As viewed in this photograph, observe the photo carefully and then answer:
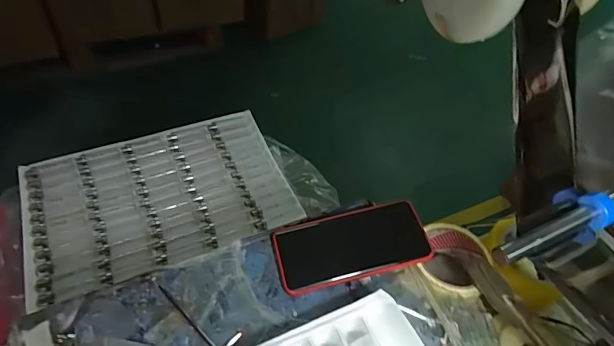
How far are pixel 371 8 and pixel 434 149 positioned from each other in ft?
1.721

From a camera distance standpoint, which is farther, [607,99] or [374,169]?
[374,169]

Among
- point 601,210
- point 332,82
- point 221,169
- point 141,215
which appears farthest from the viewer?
point 332,82

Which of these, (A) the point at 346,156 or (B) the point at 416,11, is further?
(A) the point at 346,156

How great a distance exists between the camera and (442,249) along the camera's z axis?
0.523 meters

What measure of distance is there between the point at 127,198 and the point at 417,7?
762 mm

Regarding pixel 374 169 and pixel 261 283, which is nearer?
pixel 261 283

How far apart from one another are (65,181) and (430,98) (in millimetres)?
956

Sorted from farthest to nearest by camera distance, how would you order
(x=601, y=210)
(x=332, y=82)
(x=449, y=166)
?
(x=449, y=166) > (x=332, y=82) > (x=601, y=210)

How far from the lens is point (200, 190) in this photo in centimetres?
80.8

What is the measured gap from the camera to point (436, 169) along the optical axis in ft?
4.406

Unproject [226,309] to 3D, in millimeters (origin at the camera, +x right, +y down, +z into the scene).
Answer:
(-80, 136, 409)

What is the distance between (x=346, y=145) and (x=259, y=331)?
96.7 centimetres

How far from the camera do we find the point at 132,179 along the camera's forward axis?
32.00 inches

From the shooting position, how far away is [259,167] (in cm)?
84.1

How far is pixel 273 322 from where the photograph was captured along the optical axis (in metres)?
0.402

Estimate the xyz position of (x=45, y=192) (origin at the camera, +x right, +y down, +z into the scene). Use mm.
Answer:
(-484, 36, 755)

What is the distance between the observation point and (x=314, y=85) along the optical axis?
1178 mm

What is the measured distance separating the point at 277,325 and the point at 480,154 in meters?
1.080

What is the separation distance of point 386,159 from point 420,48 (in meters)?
0.394

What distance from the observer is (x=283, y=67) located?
1165mm

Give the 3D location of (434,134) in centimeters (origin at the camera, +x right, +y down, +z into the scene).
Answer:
(39.9, -12.0, 128.4)

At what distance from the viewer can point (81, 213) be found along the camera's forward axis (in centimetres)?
73.8
